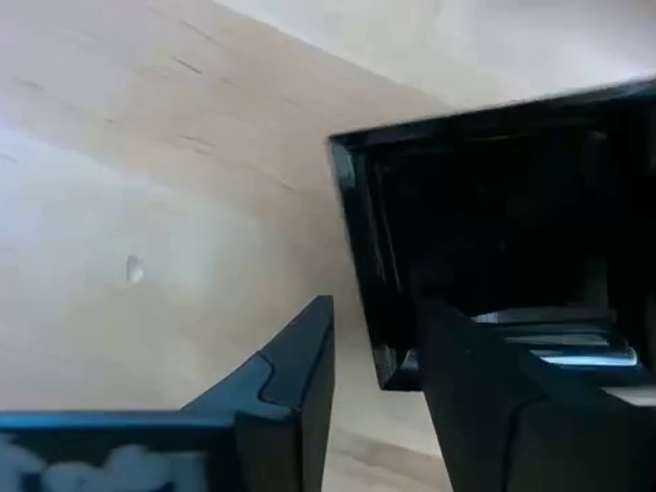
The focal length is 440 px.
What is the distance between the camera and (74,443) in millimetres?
34

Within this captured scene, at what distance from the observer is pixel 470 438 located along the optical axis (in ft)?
0.247

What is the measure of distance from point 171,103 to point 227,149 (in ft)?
0.053

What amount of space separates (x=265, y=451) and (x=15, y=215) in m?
0.092

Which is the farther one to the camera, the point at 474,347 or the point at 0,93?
the point at 0,93

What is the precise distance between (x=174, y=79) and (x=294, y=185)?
0.036m

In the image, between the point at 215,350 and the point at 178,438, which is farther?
the point at 215,350

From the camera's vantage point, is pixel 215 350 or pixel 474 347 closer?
pixel 474 347

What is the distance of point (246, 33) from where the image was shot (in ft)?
0.335

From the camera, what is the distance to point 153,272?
105 millimetres

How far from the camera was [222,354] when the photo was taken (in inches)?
4.28

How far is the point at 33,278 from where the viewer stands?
10.3cm

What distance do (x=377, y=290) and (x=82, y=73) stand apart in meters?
0.083

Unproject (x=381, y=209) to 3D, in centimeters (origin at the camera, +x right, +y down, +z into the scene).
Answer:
(1.3, -0.9, 10.7)

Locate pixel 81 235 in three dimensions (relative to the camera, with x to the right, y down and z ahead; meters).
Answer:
(-0.056, -0.002, 0.103)

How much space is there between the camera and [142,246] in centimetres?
10.5

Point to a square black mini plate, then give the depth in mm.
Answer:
(524, 234), 109 mm

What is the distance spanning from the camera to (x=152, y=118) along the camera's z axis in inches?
4.02
